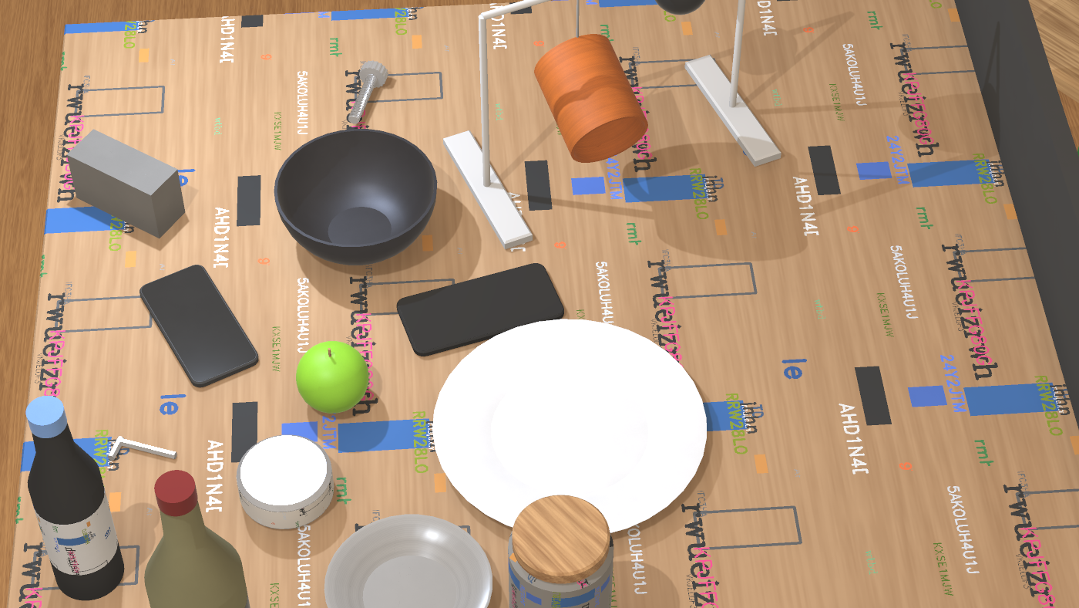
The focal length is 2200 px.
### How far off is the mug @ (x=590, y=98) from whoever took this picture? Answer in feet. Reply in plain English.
Relative to the camera, the mug @ (x=590, y=98) sits at a depth of 6.9 feet.

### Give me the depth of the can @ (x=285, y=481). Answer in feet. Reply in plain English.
The z-distance from the camera to the can @ (x=285, y=481) is 6.4 feet.

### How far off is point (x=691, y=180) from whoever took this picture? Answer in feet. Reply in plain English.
The distance between the camera and point (x=691, y=180) comes out to 7.3 feet.

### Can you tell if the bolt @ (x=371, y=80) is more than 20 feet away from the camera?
No.

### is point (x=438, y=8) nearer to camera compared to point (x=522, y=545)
No.

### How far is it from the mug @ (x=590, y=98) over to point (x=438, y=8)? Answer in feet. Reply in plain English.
The distance separating the mug @ (x=590, y=98) and point (x=438, y=8) is roughly 1.2 feet.

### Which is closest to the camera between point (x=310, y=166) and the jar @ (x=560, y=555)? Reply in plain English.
Of point (x=310, y=166) and the jar @ (x=560, y=555), the one in front from the camera's view is the jar @ (x=560, y=555).

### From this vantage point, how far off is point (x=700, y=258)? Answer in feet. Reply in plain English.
The photo places point (x=700, y=258) at a depth of 7.1 feet.

